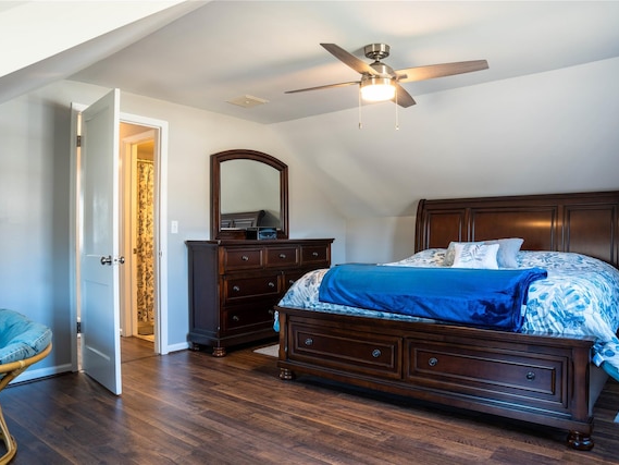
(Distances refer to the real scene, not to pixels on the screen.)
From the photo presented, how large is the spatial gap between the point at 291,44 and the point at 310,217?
119 inches

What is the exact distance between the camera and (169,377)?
3.61m

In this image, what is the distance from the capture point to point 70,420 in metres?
2.73

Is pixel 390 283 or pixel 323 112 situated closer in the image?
pixel 390 283

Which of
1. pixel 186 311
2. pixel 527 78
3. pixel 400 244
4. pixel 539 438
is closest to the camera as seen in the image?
pixel 539 438

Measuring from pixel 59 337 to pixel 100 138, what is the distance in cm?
158

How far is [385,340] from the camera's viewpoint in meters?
3.04

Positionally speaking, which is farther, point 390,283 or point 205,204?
point 205,204

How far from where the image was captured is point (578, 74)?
3529 mm

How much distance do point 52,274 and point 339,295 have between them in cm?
223

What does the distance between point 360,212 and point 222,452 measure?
14.0 ft

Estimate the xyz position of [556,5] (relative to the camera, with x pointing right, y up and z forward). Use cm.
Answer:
(133, 122, 254)

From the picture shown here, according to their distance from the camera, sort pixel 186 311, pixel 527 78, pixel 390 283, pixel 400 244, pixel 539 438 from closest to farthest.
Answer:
pixel 539 438, pixel 390 283, pixel 527 78, pixel 186 311, pixel 400 244

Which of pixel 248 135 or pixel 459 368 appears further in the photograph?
pixel 248 135

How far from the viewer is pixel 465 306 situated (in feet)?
8.94

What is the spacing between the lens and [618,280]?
3747mm

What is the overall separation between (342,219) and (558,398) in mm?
4189

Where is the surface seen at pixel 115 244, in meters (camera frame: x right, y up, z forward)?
(-1.30, -0.08, 3.14)

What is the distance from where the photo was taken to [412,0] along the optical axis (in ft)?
8.15

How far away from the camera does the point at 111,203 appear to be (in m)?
3.13

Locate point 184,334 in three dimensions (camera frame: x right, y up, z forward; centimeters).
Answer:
(-121, -99, 454)

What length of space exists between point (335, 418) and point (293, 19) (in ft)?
7.69

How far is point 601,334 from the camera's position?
7.90ft
